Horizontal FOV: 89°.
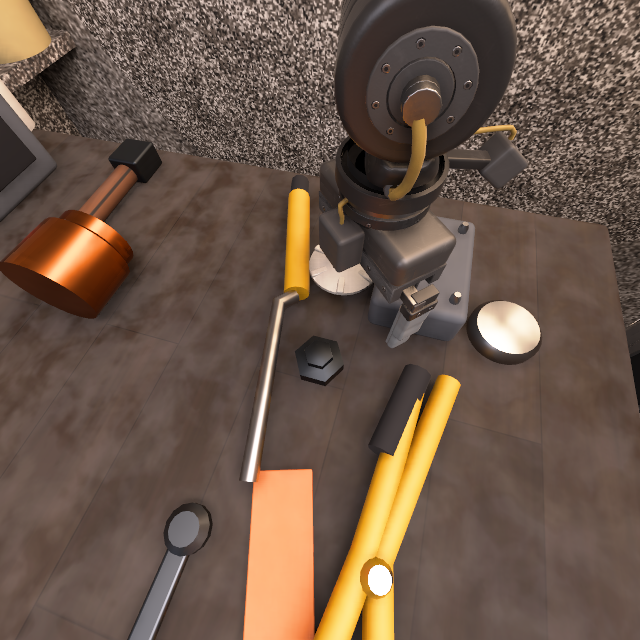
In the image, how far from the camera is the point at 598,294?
1.173 feet

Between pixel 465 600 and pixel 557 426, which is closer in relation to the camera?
pixel 465 600

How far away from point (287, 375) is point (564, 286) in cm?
32.3

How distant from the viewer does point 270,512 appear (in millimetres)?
261

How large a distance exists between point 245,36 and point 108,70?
423 millimetres

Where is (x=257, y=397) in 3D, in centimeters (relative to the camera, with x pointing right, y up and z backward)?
(-5.6, -6.9, -29.0)

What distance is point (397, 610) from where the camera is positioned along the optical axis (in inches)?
9.24

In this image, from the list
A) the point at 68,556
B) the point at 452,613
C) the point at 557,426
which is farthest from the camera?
the point at 557,426

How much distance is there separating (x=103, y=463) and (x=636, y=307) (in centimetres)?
139.1

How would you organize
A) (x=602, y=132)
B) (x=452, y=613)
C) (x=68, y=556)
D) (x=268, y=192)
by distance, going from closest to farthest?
1. (x=452, y=613)
2. (x=68, y=556)
3. (x=268, y=192)
4. (x=602, y=132)

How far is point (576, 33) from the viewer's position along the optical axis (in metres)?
0.542

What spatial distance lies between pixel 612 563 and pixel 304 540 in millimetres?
232

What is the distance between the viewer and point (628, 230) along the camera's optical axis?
0.806 metres

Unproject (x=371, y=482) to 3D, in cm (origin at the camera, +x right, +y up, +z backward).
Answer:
(4.0, -12.8, -25.5)

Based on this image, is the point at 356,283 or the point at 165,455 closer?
the point at 165,455

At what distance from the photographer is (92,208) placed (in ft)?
1.349

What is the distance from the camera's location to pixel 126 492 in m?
0.277

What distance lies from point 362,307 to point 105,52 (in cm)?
97.3

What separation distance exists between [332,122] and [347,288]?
0.621 m

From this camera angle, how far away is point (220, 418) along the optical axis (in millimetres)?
305

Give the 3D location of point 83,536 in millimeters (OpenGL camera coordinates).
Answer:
(-191, -175, -263)

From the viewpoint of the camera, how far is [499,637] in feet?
0.742

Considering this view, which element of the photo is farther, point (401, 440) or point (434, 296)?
point (401, 440)
